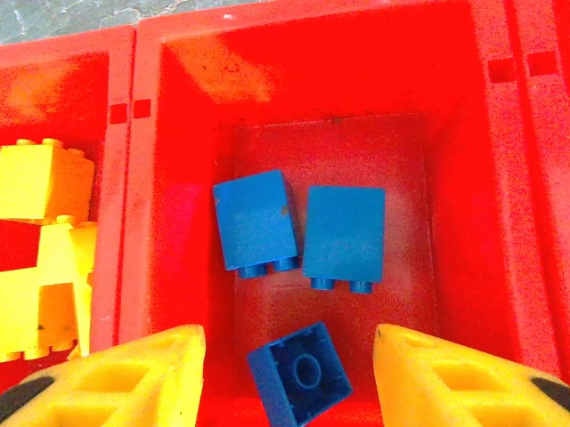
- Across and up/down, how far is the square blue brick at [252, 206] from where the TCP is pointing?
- 0.016m left and 0.009m up should do it.
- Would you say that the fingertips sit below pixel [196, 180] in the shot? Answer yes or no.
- Yes.
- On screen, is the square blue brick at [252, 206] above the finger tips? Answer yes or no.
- Yes.
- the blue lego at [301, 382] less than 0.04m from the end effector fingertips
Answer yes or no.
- No.
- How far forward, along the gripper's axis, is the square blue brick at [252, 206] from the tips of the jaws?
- 0.066m forward.
